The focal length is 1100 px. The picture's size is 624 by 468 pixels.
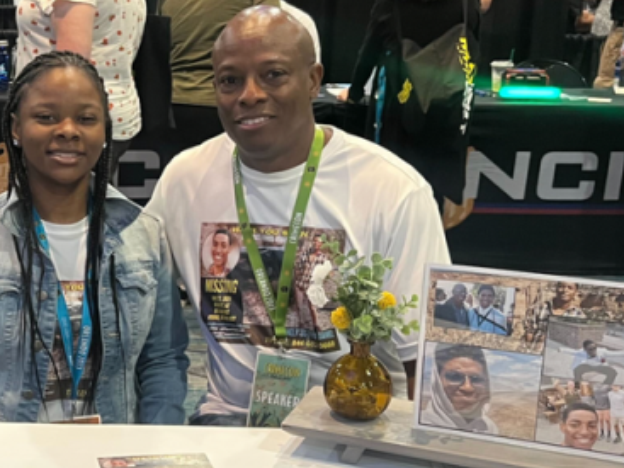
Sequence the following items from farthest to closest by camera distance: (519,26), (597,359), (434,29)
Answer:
1. (519,26)
2. (434,29)
3. (597,359)

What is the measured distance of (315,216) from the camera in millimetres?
1896

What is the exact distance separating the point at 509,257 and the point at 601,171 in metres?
0.50

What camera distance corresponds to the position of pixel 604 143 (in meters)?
4.71

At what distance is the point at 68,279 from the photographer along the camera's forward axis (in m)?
1.77

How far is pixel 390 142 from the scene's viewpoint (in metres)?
4.13

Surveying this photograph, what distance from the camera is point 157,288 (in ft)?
6.00

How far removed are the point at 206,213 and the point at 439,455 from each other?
639 millimetres

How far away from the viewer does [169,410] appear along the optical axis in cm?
185

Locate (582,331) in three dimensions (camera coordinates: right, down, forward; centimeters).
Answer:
(33, 12, 147)

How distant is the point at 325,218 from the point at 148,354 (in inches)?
14.9

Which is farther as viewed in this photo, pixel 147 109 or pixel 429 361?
pixel 147 109

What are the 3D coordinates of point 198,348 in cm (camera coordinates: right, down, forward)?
(-40, 40, 383)

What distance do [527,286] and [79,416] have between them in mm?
753

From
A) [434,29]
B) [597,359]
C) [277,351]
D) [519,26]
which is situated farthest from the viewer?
[519,26]

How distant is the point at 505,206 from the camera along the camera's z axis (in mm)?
4735

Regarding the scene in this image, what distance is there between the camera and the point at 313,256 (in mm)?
1854

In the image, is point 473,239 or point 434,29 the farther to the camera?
point 473,239

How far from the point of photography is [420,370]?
1.53 metres

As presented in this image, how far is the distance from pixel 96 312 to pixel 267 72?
1.60ft

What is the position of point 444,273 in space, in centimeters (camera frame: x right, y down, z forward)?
(17, 5, 151)

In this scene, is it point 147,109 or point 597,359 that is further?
point 147,109

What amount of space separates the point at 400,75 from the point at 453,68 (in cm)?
18
